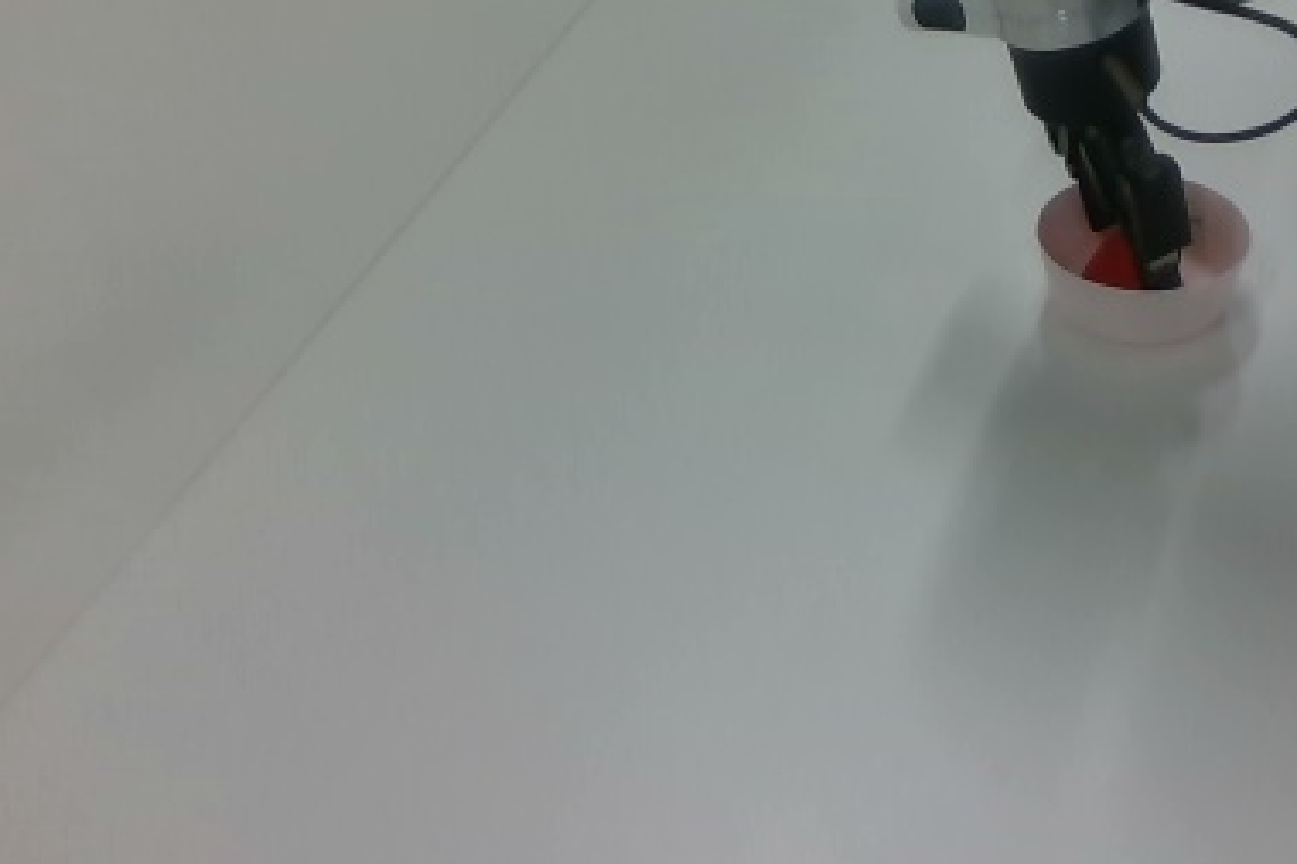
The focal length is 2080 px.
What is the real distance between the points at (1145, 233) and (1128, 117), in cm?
6.1
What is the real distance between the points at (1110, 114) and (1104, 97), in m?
0.011
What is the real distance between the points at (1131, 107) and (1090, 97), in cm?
2.4
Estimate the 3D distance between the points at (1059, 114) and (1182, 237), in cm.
9.3
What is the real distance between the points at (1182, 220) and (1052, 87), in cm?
9.9
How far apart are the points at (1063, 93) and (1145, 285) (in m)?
0.132
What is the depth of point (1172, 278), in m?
1.126
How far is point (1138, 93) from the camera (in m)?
1.067
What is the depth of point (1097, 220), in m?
1.197
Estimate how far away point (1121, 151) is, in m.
1.082
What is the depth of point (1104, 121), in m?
1.070
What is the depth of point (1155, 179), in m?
1.060
